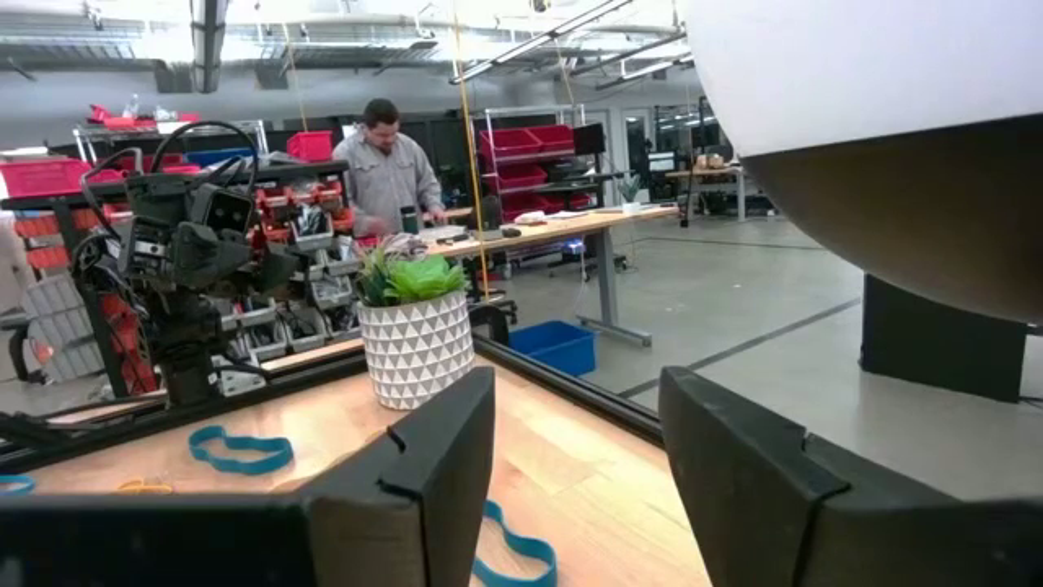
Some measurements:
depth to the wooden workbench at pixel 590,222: 107 inches.
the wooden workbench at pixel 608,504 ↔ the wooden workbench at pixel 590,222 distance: 94 inches.
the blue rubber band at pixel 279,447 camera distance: 21 inches.
